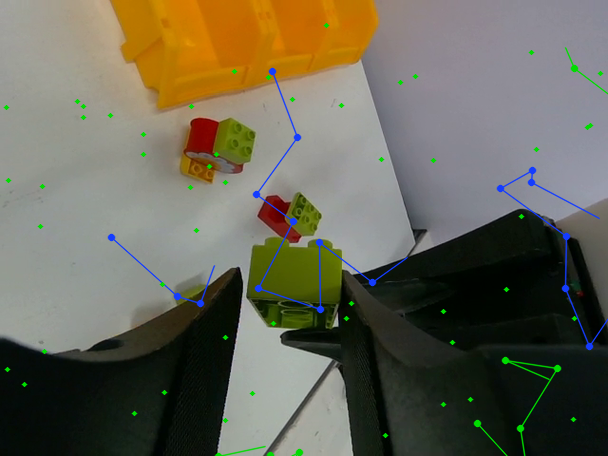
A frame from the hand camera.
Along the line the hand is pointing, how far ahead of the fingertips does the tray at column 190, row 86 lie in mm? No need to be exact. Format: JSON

{"answer_mm": 248}

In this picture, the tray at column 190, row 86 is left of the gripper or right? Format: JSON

{"answer": "left"}

